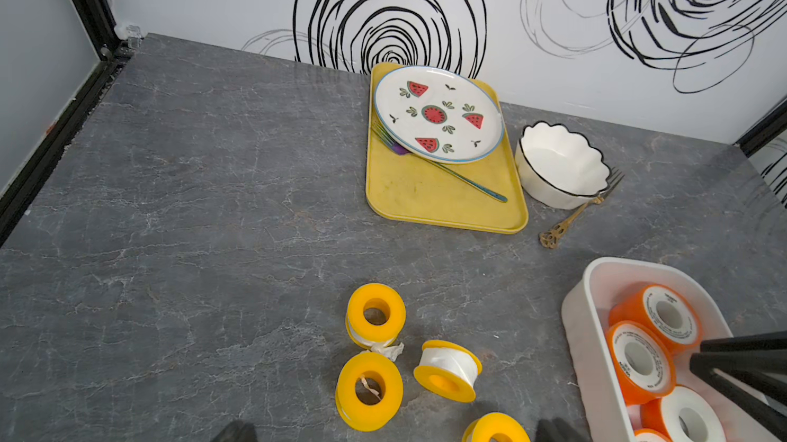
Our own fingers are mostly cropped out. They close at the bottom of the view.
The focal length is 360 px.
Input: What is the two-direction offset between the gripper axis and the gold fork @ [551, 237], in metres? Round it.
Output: 0.21 metres to the right; 0.13 metres down
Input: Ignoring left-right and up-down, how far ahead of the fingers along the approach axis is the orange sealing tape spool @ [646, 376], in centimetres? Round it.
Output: roughly 18 centimetres
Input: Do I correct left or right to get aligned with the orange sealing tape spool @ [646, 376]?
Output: right
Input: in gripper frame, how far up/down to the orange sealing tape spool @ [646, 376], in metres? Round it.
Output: 0.18 metres down
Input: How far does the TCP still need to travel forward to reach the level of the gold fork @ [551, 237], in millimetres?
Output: roughly 364 millimetres
